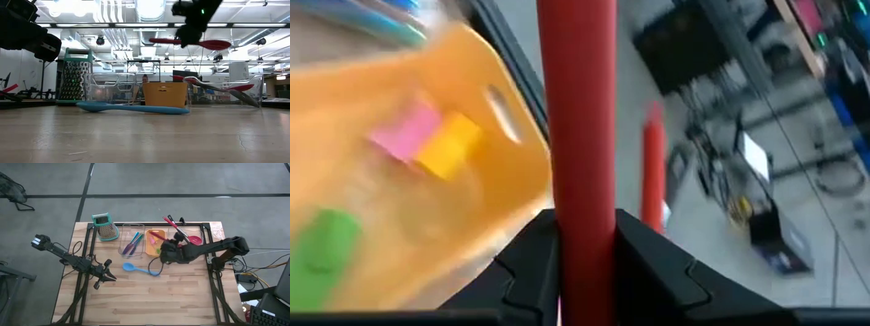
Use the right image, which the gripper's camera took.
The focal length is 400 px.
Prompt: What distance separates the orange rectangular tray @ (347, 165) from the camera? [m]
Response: It's about 0.267 metres away.

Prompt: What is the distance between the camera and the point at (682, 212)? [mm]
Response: 2452 millimetres, roughly.

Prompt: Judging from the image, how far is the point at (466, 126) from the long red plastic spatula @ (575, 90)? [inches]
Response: Approximately 10.6 inches.

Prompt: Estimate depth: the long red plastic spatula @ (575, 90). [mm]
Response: I'd say 73 millimetres.

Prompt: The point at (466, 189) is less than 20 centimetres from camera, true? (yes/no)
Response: No

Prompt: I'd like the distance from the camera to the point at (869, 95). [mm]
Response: It's 2736 millimetres away.

